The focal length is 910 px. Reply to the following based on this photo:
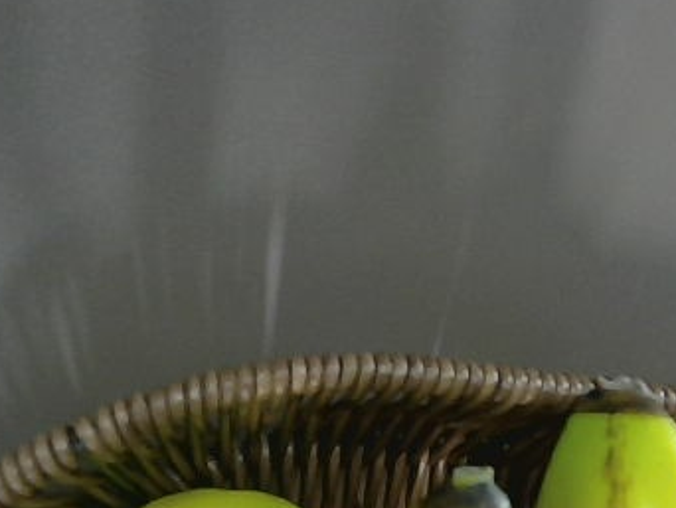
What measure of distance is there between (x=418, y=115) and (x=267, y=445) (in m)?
0.080

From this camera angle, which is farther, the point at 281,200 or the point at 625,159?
the point at 625,159

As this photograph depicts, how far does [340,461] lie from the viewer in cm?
21.1

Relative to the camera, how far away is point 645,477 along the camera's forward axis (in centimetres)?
15.9

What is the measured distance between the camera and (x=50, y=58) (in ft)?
0.594

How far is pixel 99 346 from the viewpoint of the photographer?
0.200 metres

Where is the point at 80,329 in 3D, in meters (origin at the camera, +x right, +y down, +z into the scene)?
(-0.056, 0.016, 0.198)

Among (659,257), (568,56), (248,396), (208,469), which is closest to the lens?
(248,396)

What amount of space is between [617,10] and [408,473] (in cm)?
11.9

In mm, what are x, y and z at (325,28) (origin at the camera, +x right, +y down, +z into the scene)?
(-3, -47, 195)

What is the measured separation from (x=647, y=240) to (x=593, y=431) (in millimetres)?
80

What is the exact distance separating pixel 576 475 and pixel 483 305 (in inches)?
2.59

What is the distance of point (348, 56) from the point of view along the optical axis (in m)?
0.198

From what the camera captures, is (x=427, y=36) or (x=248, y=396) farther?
(x=427, y=36)

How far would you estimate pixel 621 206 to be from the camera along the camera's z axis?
0.228 metres

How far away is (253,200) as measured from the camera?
20.1 cm

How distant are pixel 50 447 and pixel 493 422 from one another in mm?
92

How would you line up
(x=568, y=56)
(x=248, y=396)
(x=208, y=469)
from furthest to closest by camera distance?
(x=568, y=56) → (x=208, y=469) → (x=248, y=396)

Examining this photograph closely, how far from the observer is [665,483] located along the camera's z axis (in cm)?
15.8

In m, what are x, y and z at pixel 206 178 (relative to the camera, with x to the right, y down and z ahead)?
(-0.028, -0.016, 0.196)

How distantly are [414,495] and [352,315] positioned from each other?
48 mm

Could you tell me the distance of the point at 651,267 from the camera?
0.772ft
